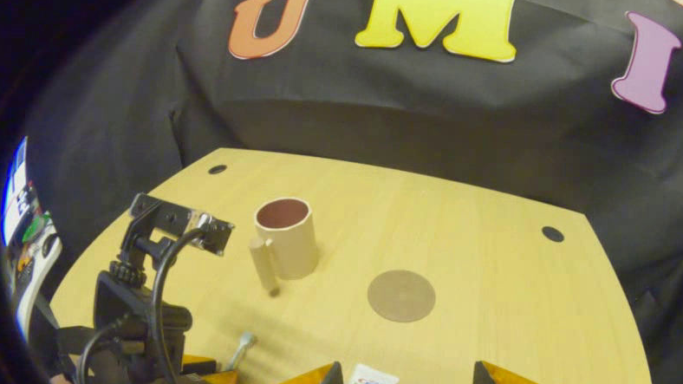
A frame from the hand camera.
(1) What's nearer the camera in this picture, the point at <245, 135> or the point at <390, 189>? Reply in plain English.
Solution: It looks like the point at <390, 189> is nearer.
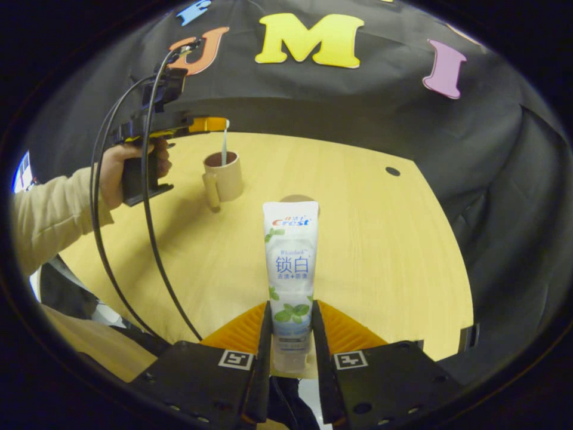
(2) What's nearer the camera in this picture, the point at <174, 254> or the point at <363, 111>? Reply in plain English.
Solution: It looks like the point at <174, 254> is nearer.
